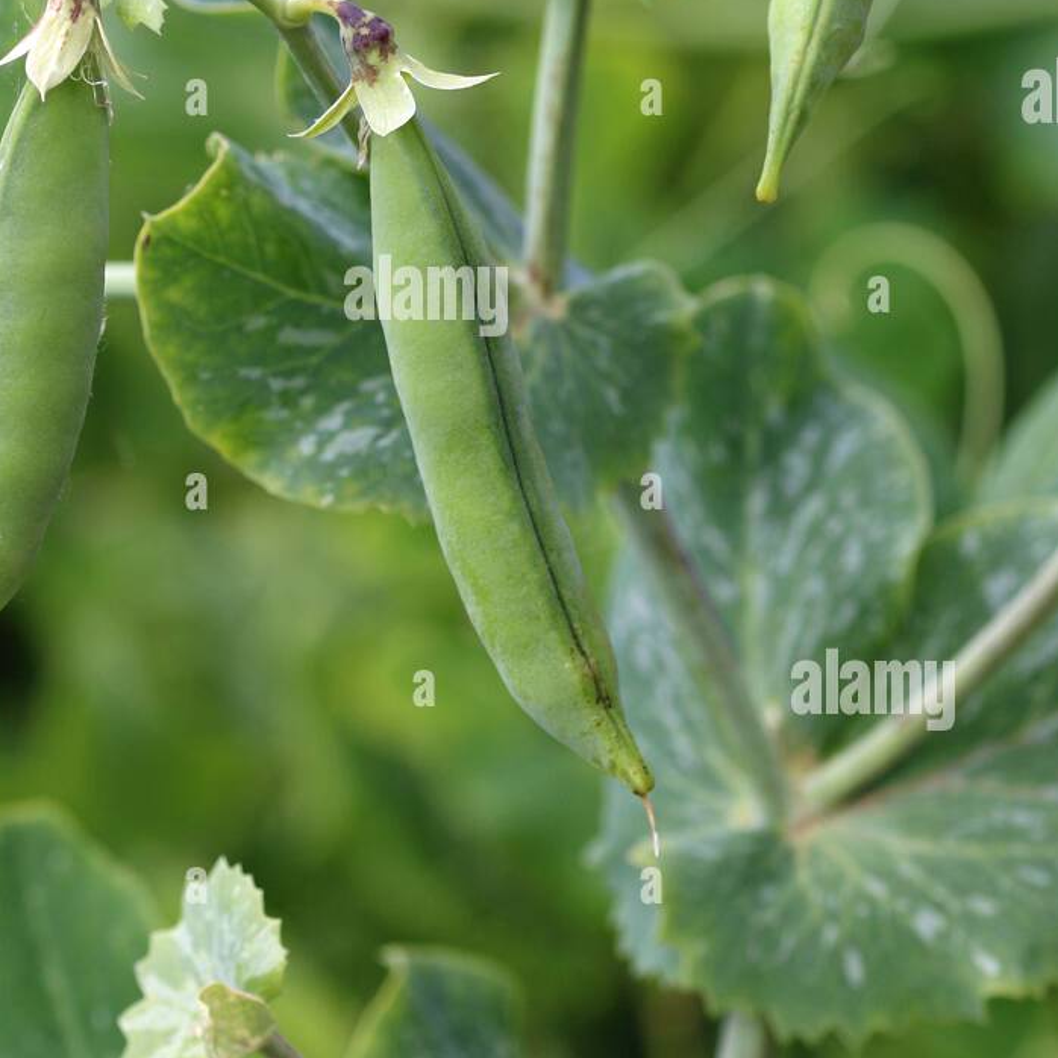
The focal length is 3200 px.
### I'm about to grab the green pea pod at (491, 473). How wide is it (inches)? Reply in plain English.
Close to 0.5 inches.

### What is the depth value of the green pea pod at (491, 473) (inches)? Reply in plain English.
The depth is 12.2 inches.

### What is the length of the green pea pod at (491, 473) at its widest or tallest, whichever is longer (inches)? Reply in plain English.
2.7 inches or so.

